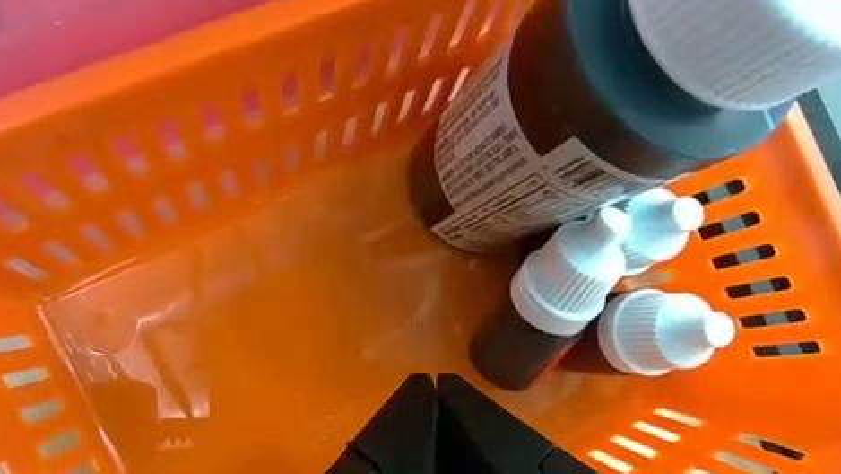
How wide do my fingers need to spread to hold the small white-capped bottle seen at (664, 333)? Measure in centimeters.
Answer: About 1.5 cm across.
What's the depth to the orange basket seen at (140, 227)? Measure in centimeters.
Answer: The camera is 11.9 cm from the orange basket seen at (140, 227).
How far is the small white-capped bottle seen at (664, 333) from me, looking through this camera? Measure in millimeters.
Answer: The depth is 111 mm.
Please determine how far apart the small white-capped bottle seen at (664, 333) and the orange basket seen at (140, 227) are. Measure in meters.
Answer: ~0.105 m
